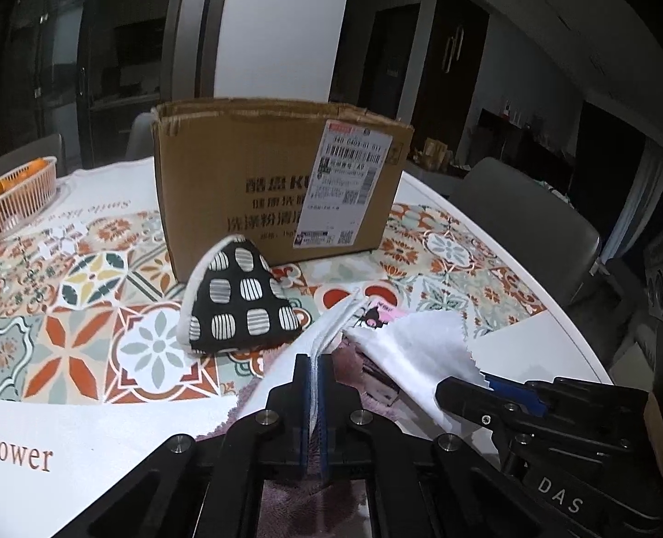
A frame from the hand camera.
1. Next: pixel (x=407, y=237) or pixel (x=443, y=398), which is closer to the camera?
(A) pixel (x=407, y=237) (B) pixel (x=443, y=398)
B
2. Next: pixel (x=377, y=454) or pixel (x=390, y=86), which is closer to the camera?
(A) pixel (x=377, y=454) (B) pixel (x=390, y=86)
A
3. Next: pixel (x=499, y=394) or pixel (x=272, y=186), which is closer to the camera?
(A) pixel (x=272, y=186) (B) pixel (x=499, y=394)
B
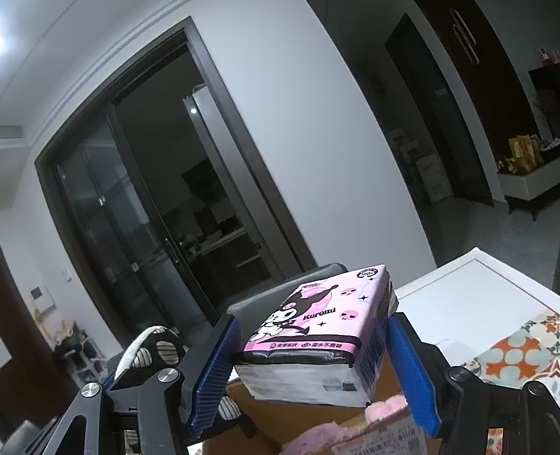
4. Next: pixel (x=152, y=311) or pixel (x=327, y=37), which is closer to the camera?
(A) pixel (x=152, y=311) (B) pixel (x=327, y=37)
B
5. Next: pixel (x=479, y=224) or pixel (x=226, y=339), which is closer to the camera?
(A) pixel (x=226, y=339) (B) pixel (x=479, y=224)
A
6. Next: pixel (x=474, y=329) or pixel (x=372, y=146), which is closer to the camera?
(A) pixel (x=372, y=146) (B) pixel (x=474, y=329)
B
